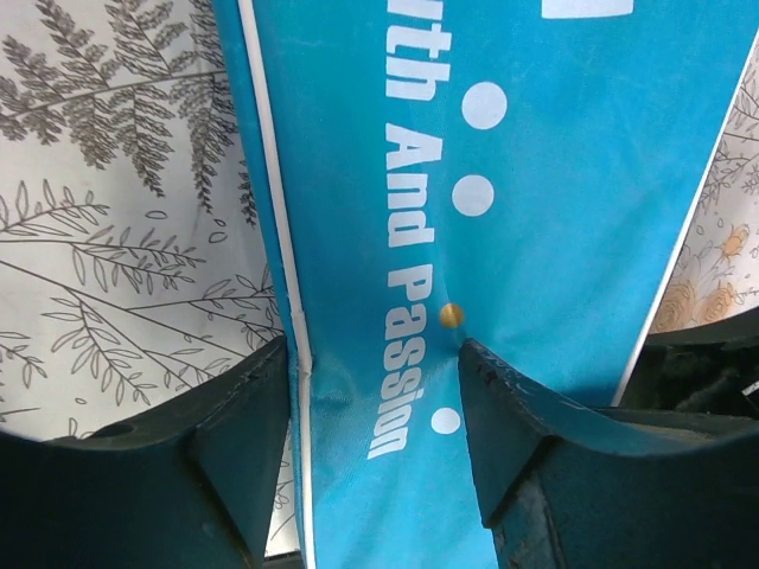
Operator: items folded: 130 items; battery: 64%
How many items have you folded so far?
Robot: I have folded 130 items so far.
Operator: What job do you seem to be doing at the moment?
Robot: Handling a blue fabric item
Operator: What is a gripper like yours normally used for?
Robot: Grasping and moving objects
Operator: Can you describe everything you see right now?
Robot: A bright blue, fabric-like item with white lettering, white dots and one orange dot lies across a white surface patterned with fern and leaf line drawings. The item has pale trim along its edges. My dark gripper fingers reach in from the bottom of the view, over the blue material.
